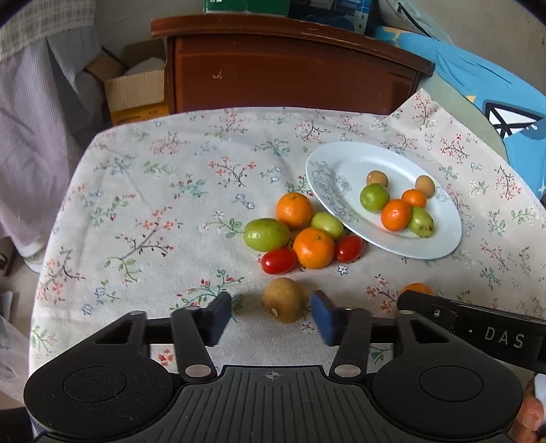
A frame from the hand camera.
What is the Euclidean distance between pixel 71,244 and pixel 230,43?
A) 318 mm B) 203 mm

A

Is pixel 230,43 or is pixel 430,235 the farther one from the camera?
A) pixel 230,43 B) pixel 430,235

A

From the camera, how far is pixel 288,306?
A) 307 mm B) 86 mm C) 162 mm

C

